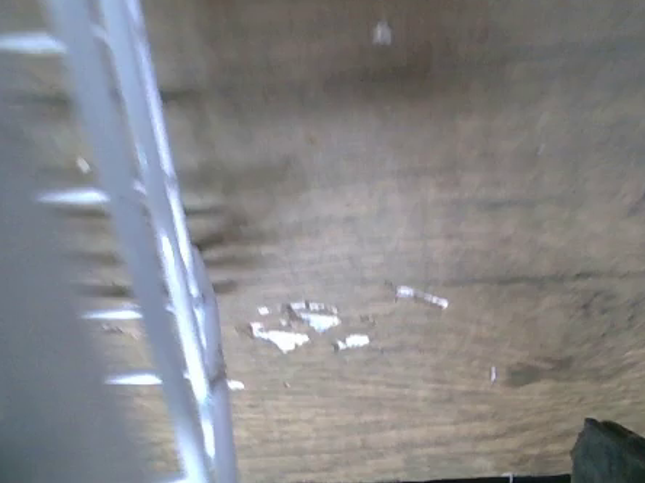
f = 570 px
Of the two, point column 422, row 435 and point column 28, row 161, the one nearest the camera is point column 28, row 161.
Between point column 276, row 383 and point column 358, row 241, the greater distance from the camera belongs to point column 276, row 383.
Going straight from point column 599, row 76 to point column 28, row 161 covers 0.135 m.
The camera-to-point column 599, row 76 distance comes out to 0.126 m.
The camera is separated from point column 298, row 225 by 0.146 m.
